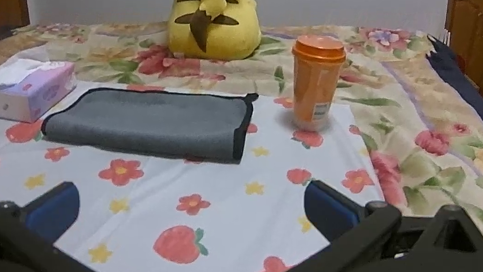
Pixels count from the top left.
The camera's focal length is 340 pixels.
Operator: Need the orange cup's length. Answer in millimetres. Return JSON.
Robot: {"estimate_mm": 140}
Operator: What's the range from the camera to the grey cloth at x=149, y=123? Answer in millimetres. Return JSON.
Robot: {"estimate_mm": 503}
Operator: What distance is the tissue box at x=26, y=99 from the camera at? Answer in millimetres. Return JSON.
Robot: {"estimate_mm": 515}
